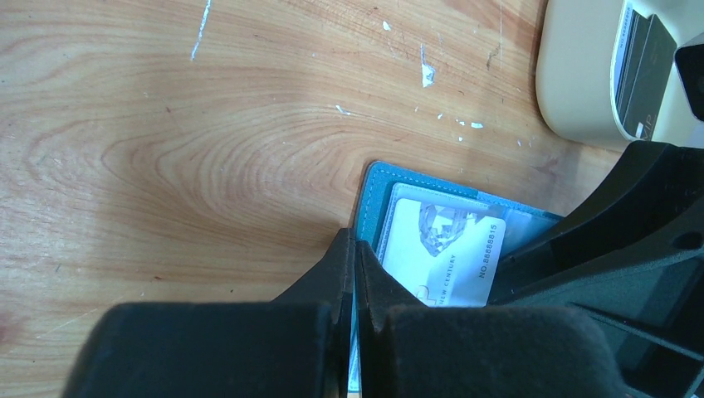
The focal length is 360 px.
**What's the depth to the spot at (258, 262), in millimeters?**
133 mm

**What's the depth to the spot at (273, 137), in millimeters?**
128 mm

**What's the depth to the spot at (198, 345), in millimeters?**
32 mm

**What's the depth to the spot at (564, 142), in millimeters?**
229 mm

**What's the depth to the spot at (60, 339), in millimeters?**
104 mm

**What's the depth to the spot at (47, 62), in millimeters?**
93 mm

